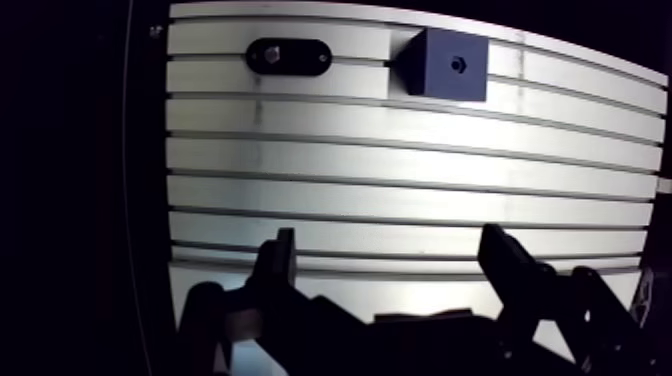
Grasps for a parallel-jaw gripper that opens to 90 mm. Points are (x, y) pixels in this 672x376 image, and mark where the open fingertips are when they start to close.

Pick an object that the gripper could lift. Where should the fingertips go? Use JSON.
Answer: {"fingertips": [[289, 84], [291, 29]]}

